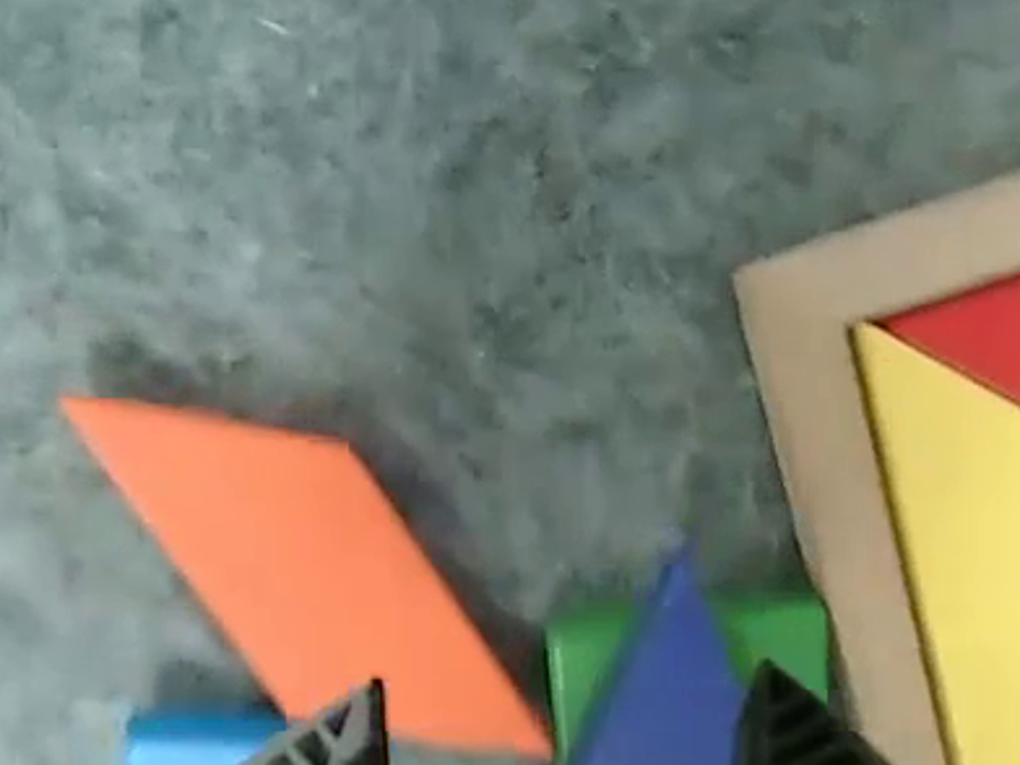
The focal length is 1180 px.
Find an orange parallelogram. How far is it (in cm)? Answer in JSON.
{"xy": [274, 524], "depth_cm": 14.8}
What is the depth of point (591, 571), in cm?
15.3
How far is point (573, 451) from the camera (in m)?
0.148
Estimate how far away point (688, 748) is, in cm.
15.0
